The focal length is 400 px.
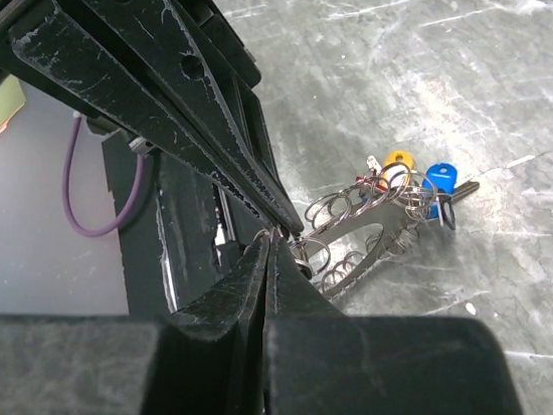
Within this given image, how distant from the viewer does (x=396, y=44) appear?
0.333 m

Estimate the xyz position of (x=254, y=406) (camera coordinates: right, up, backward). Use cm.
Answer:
(-0.4, -3.6, -7.2)

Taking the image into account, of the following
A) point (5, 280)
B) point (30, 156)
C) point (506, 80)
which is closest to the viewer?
point (506, 80)

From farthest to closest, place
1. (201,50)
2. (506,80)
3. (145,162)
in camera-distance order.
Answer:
(145,162)
(506,80)
(201,50)

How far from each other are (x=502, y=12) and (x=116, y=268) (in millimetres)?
417

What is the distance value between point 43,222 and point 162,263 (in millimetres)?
191

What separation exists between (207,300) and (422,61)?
0.304 metres

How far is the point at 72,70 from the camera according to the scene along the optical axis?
5.15 inches

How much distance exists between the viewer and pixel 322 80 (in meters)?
0.356

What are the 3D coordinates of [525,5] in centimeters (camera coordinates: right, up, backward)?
(19.3, 15.7, -29.5)

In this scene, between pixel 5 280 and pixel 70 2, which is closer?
pixel 70 2

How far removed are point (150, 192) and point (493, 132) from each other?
316 mm

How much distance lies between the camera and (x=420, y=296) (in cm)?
28.3

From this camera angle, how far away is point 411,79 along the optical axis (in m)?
0.321

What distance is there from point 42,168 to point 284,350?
54.7cm

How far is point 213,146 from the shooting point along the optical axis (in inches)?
6.09

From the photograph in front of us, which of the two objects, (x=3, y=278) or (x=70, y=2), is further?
(x=3, y=278)

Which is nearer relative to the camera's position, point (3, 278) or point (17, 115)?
point (3, 278)

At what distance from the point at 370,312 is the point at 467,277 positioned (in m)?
0.073

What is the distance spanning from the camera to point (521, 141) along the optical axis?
0.277m

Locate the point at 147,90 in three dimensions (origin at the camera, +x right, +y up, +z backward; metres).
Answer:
(-0.047, 0.042, -0.143)

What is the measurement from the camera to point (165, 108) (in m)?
0.147

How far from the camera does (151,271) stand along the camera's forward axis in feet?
1.259
